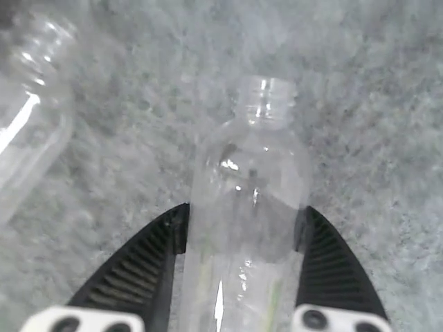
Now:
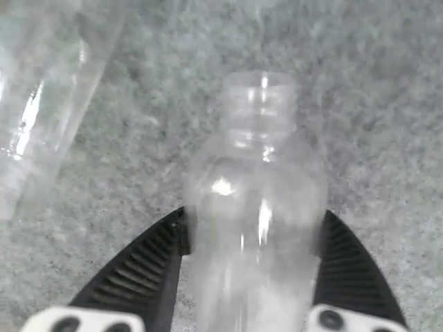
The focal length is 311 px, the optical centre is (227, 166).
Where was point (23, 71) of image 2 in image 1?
out of view
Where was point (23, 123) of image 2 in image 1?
out of view
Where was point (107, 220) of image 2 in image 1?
[27, 289]
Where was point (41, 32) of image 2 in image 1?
out of view
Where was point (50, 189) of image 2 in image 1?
out of view
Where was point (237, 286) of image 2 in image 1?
out of view
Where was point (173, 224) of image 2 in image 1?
on the gripper
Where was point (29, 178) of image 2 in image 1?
out of view
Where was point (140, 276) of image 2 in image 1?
on the gripper
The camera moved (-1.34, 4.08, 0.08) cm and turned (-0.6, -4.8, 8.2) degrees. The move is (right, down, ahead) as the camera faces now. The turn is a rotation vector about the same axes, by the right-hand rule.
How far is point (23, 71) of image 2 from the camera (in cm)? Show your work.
In image 1: out of view, so can't triangulate
Estimated depth ≈ 12.3 cm
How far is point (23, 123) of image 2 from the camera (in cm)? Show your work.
In image 1: out of view, so can't triangulate
Estimated depth ≈ 13.2 cm
